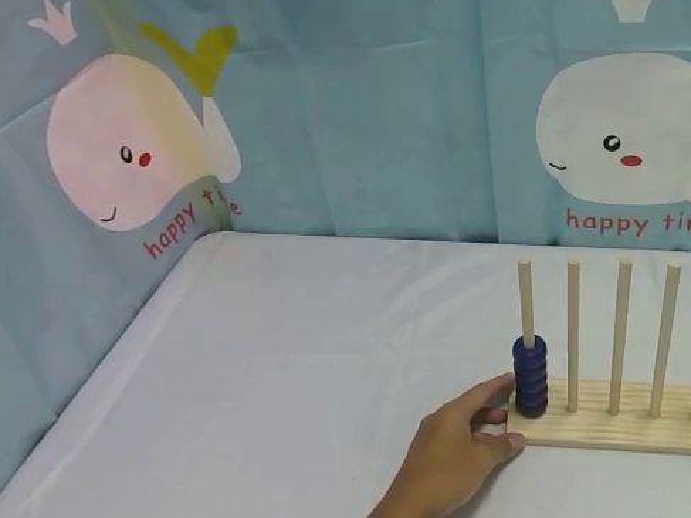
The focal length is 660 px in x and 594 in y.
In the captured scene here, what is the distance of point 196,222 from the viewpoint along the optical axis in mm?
901

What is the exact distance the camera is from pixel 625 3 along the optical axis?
20.70 inches

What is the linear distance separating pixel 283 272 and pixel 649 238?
437 millimetres

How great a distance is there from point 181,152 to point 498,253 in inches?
16.09

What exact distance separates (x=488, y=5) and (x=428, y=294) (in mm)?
355

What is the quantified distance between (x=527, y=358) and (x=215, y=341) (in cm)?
34.9

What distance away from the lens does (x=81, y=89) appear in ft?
2.345

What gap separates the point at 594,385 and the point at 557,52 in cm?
35.4

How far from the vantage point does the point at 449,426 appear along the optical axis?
543 mm

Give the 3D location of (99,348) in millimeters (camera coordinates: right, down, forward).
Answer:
(-248, 99, 775)

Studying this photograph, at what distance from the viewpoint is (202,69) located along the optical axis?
70.7 cm

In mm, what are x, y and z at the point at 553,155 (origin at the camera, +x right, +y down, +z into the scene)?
(223, -122, 681)

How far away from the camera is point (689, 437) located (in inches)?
21.75

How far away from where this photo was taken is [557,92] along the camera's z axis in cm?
61.9

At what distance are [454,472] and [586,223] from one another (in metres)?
0.367

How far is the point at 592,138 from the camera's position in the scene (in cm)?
64.3

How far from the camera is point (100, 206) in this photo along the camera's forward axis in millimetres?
762

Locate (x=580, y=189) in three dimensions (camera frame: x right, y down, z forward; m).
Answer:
(0.260, -0.084, 0.702)
